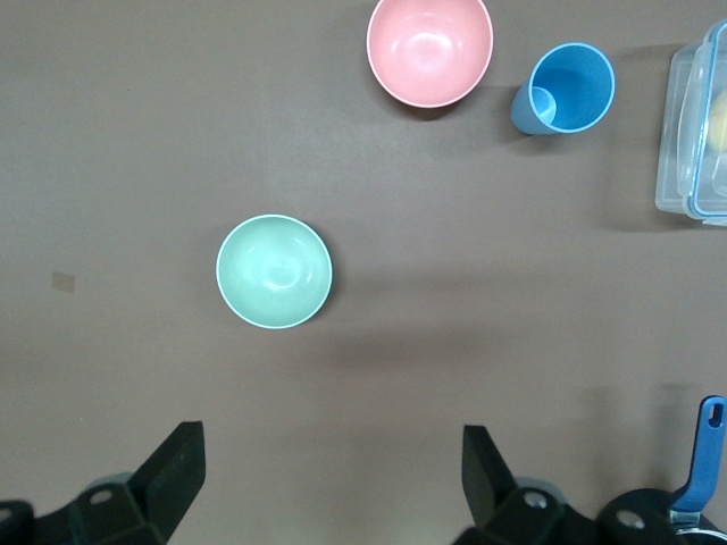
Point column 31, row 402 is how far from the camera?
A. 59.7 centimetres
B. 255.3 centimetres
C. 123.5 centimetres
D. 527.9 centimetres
A.
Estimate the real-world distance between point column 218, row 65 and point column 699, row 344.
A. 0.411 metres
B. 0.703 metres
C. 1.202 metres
B.
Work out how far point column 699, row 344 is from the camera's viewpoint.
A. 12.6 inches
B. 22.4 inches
B.
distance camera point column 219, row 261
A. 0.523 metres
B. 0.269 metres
A.
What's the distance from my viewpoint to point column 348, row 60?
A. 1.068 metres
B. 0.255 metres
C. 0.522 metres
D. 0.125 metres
C.
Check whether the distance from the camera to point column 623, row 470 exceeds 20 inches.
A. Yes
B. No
A.
